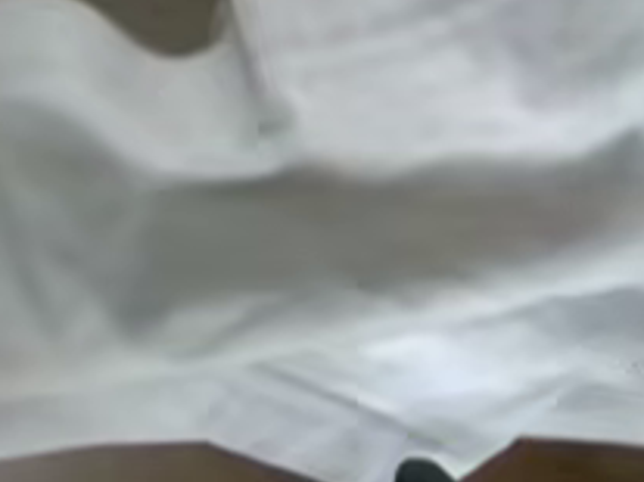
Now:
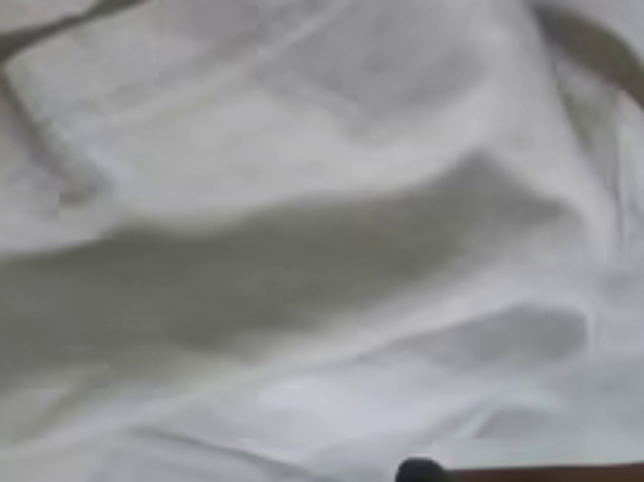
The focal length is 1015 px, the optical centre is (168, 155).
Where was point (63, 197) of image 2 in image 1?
[259, 128]
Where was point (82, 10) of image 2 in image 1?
out of view
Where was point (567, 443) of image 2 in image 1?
[629, 421]
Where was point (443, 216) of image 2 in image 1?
[598, 188]
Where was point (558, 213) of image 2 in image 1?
out of view
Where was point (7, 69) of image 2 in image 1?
out of view
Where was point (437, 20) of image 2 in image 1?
out of view
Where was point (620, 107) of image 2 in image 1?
out of view
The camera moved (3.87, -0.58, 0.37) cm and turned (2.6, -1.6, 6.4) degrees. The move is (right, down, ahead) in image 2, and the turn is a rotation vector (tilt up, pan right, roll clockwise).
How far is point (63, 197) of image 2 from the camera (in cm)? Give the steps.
In image 1: (259, 128)
Lens distortion: small
Without the rotation = (259, 128) rotated by (-2.6, 1.6, -6.4) degrees = (287, 162)
Shift in x = 287 - 63 = 224 px
Pixels from centre = 287 - 168 = 119 px
Depth = (focal length * move right - pixels from centre * move ahead) / shift = (1015 * 3.87 - 119 * 0.37) / 224 = (3928.05 - 44.03) / 224 = 3884.02 / 224 = 17.3 cm
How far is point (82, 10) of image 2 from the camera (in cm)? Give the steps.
In image 1: out of view, so can't triangulate
Depth by eye ~ 16.4 cm
